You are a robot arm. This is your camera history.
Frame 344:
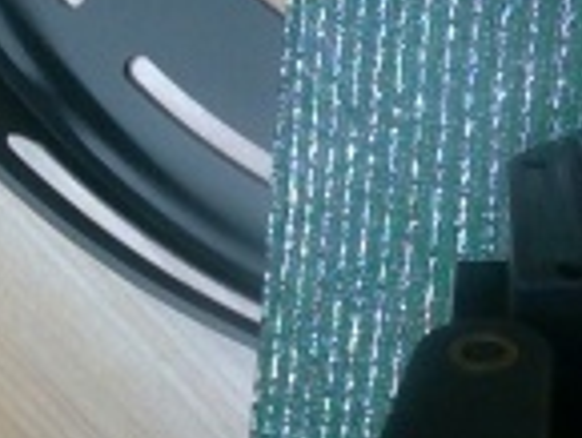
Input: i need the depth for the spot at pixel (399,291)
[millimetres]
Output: It's 161 millimetres away.
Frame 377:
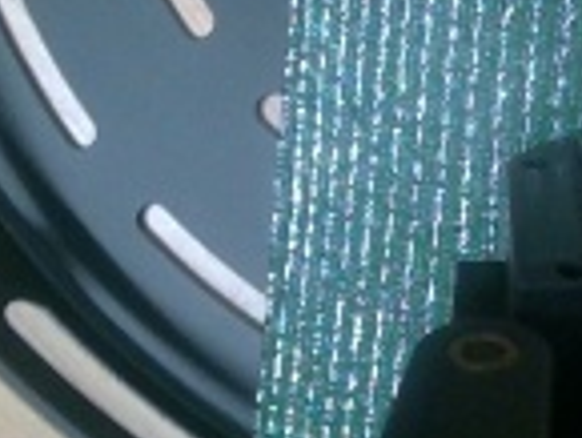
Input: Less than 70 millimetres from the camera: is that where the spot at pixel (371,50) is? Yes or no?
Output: No
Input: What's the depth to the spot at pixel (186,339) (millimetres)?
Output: It's roughly 225 millimetres from the lens.
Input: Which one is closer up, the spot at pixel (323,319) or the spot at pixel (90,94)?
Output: The spot at pixel (323,319), by the look of it.
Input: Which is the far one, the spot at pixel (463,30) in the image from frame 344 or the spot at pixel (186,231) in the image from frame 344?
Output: It would be the spot at pixel (186,231) in the image from frame 344.
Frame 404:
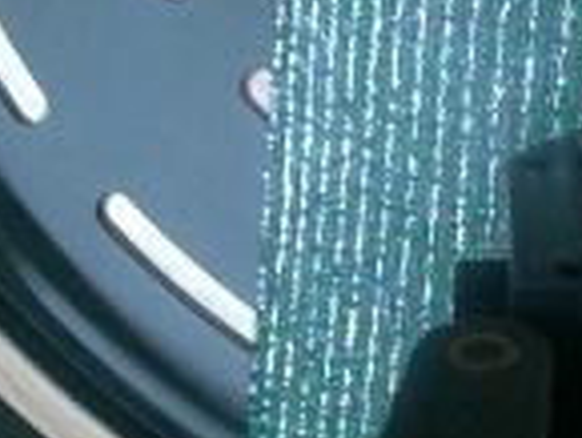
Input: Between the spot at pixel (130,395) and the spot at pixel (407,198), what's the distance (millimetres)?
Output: I get 78 millimetres.
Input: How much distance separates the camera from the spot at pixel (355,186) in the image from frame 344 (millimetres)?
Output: 168 millimetres or so.
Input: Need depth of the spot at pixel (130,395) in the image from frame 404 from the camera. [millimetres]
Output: Somewhere near 197 millimetres.
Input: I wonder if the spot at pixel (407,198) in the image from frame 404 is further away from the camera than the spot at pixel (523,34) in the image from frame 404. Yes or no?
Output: Yes
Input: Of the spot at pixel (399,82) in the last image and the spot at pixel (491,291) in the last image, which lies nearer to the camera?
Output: The spot at pixel (491,291) in the last image is in front.
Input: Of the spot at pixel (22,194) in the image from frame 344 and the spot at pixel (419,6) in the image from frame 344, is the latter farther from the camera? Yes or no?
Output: No
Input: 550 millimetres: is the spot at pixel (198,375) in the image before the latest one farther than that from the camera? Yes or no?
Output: No
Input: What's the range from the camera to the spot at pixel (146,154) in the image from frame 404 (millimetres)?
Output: It's roughly 190 millimetres from the lens.
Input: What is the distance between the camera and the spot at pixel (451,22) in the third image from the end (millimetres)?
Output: 147 millimetres, roughly.
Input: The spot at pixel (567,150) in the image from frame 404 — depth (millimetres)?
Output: It's roughly 117 millimetres from the lens.
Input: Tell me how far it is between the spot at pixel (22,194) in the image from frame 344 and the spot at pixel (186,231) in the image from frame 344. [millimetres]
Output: Just about 46 millimetres.
